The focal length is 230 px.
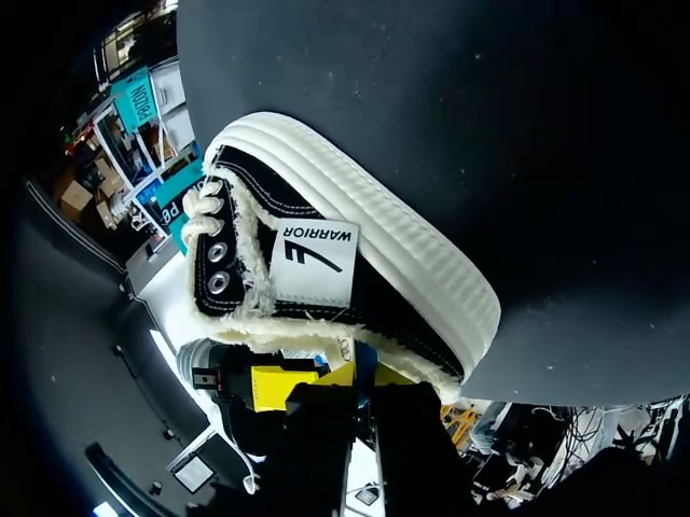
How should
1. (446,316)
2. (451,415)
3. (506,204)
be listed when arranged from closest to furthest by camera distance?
(506,204) → (446,316) → (451,415)

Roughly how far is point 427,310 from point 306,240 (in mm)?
57

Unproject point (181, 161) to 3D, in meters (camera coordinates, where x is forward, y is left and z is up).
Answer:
(1.787, 2.091, 1.332)

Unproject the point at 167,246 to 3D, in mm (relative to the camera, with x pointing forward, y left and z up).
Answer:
(2406, 2806, 414)

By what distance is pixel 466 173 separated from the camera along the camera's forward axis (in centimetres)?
7.1

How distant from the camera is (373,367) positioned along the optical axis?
88 millimetres

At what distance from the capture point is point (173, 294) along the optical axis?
238.7cm

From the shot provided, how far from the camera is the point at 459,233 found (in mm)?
91

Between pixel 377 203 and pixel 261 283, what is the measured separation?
0.06 metres

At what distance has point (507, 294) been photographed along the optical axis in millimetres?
90

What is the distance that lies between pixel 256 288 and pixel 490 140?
10.2 cm

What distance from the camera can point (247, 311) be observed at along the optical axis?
8.0 cm

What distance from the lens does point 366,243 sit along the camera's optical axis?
0.303 ft

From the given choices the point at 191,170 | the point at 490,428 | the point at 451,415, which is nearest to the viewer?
the point at 191,170

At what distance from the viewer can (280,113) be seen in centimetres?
11.7

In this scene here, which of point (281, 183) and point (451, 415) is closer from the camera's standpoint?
point (281, 183)

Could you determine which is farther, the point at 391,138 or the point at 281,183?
the point at 281,183

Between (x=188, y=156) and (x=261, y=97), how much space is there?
2.85m

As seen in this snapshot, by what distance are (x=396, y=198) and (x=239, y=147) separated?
0.10 meters

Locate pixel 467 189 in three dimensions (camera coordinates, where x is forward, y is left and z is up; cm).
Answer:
(7.4, -4.1, 3.2)

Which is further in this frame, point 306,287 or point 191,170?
point 191,170

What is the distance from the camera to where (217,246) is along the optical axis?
9.7cm

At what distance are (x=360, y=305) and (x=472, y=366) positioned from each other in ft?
0.21
